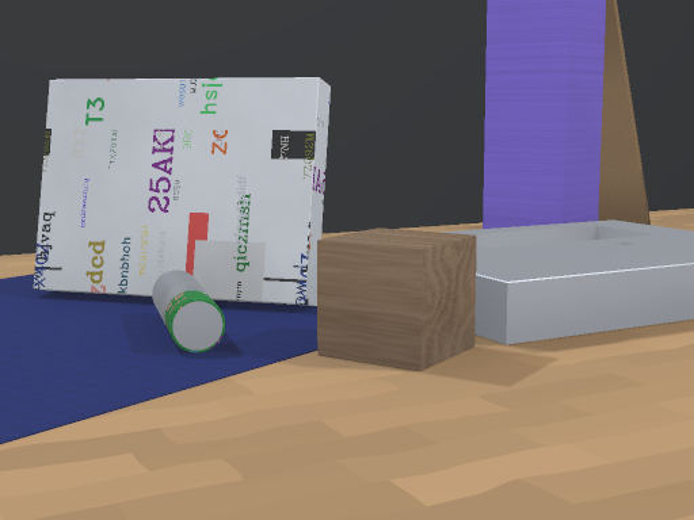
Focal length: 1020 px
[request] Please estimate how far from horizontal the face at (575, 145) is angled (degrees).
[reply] 90 degrees.
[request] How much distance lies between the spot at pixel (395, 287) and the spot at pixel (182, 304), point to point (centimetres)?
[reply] 8 cm.
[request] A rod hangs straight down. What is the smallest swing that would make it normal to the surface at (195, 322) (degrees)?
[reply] 90 degrees.
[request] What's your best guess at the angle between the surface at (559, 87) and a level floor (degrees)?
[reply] 90 degrees.
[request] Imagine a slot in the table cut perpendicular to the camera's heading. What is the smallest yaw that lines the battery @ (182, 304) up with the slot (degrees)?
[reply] 74 degrees.
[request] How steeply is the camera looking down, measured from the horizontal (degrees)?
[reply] 9 degrees.
